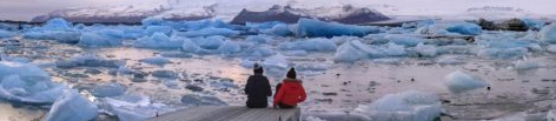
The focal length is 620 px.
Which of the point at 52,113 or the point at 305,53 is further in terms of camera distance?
the point at 305,53

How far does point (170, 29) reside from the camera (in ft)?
126

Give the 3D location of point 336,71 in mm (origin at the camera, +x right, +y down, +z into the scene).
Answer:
(1544, 285, 16534)

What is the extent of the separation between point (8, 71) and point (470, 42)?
26367 millimetres

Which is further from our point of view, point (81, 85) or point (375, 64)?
point (375, 64)

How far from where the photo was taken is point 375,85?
13.3 m

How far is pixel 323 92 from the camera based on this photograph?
39.3 ft

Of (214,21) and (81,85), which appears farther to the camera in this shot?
(214,21)

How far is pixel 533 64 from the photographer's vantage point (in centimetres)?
1726

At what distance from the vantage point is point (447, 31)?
42758 millimetres

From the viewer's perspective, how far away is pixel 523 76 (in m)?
15.1

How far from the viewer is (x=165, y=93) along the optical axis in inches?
443

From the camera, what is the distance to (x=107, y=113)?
8.96 meters

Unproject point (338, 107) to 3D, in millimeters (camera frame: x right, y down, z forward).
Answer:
(968, 757, 9943)

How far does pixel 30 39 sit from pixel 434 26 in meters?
25.8

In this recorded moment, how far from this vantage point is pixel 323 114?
8.09 meters

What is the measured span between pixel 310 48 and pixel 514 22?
102ft

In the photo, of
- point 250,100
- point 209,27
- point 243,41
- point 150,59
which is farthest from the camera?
point 209,27

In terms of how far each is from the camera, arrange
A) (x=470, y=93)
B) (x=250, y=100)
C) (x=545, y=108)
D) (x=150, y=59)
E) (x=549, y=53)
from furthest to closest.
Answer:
(x=549, y=53), (x=150, y=59), (x=470, y=93), (x=545, y=108), (x=250, y=100)

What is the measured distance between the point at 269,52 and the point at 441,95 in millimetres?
11301

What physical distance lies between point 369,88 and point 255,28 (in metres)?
36.5

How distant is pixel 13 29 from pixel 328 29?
32720 mm

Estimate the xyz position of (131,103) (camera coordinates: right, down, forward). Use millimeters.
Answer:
(-2237, 664, 9300)
